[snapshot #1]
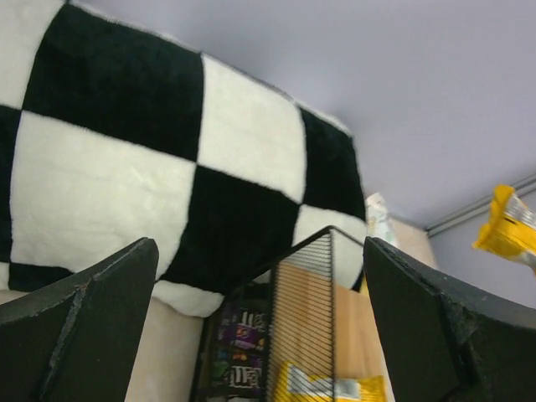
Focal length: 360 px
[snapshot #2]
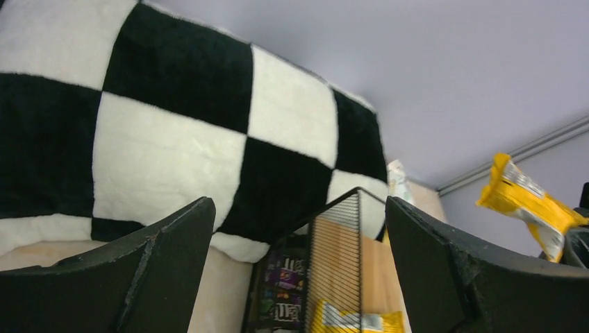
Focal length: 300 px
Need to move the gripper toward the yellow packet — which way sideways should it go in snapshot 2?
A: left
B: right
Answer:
B: right
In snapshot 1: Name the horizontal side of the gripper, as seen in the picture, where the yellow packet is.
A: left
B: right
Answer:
B: right
